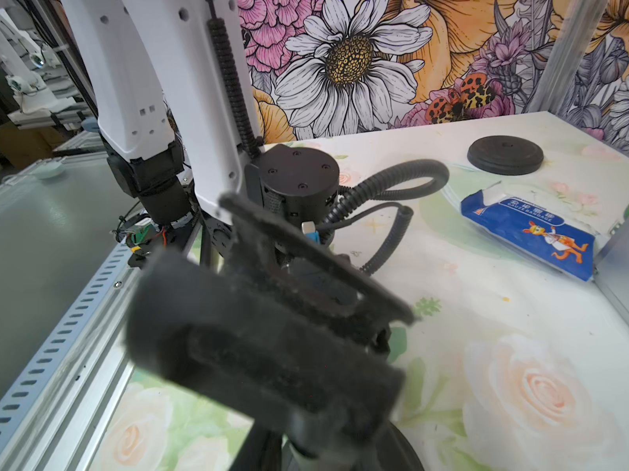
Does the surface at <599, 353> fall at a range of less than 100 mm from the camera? no
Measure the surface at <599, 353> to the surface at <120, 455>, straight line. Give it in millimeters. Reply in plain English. I'd say 426 mm.
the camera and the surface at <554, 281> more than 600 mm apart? no
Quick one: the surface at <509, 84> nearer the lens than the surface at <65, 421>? no
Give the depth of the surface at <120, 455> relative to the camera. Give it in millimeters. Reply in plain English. I'd estimate 217 mm.
